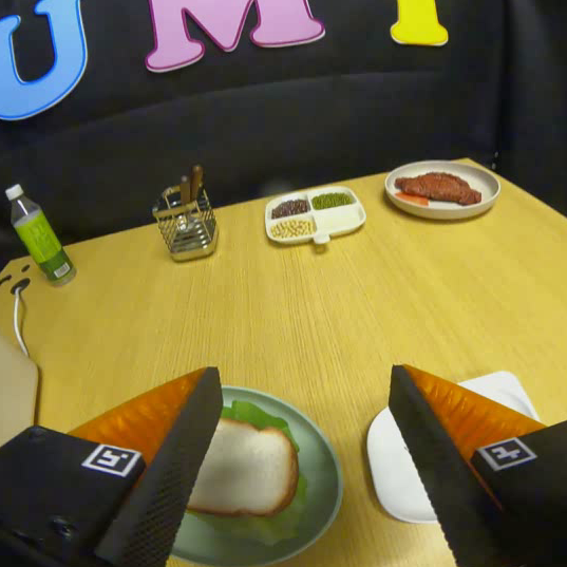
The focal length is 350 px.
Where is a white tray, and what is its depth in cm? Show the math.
Pixel: (334, 222)
Edge pixels: (264, 226), (362, 207)
Span in the image = sqrt((362 - 264)^2 + (226 - 207)^2) = 100 px
Physical span: about 15.7 cm
Depth = focal length * physical span / span in the image = 350 * 15.7 / 100 = 55.0 cm
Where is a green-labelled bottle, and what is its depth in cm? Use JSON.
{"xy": [29, 219], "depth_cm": 44.8}
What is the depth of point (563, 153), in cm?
68.8
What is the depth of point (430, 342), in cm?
30.6
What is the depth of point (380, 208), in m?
0.554
